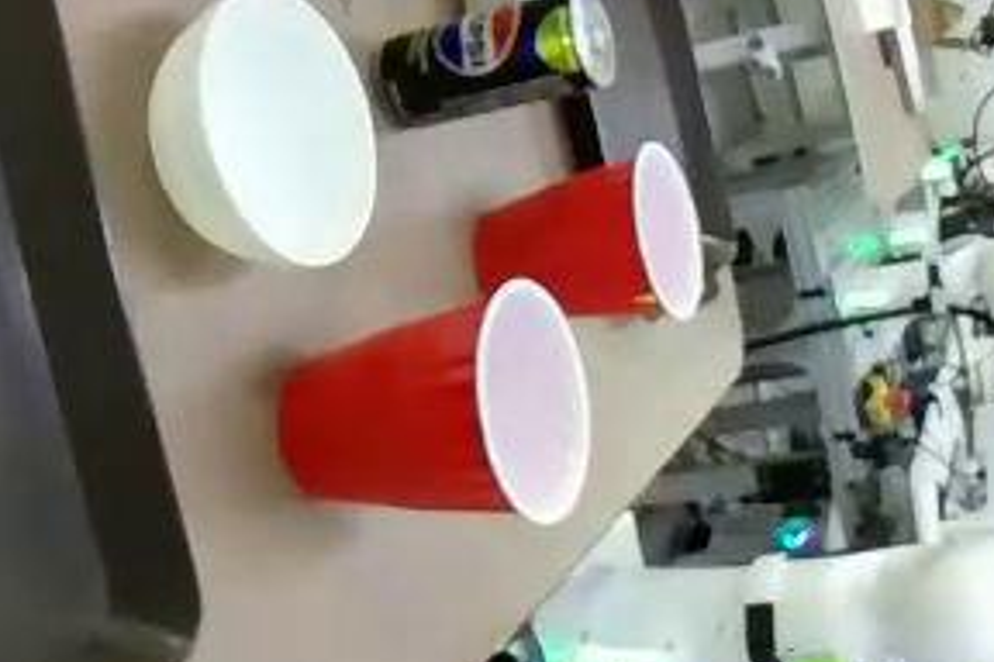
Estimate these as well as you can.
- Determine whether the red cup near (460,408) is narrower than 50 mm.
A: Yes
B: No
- B
